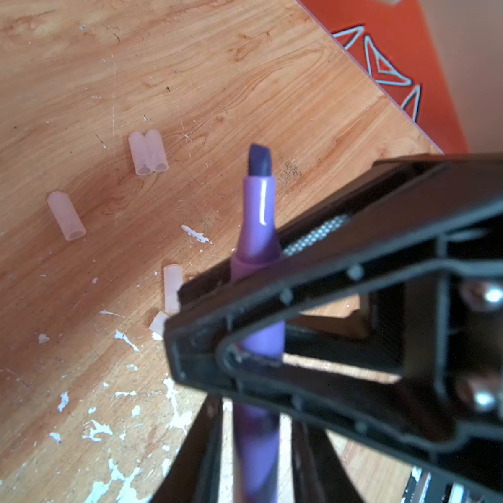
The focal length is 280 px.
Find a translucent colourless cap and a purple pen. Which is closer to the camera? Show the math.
Translucent colourless cap: pixel (65, 213), depth: about 23.9 cm
Purple pen: pixel (257, 254), depth: about 7.3 cm
Compare the depths: 7.3 < 23.9
Closer to the camera: purple pen
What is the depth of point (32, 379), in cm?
19.9
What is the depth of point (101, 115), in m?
0.279
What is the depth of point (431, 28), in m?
0.428
